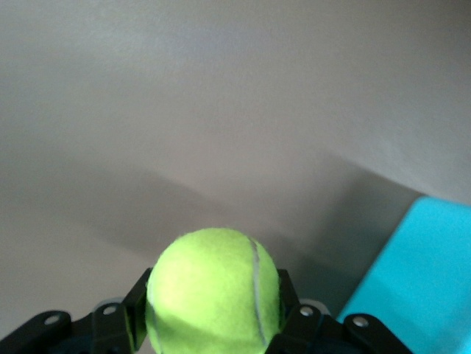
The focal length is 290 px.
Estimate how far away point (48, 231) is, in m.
0.23
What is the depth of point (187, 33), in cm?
19.6
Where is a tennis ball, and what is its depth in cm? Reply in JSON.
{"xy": [213, 287], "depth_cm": 12.9}
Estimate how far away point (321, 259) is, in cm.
22.8
